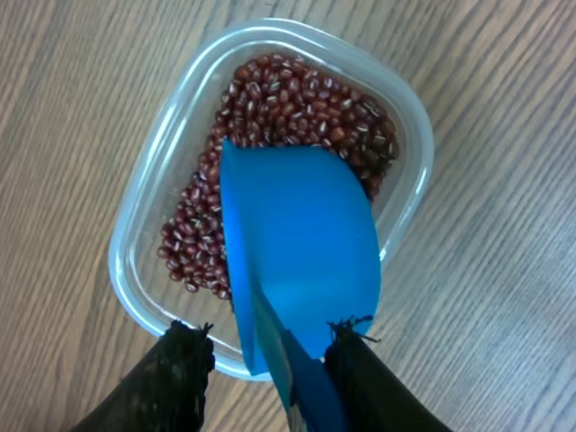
**Question:** does the tool need to go right to center on the bowl located at (321,50)
A) Yes
B) No
**Answer:** A

**Question:** What is the projected distance from the fingertips to the bowl located at (321,50) along the approach direction?
A) 5.4 centimetres
B) 11.4 centimetres
**Answer:** B

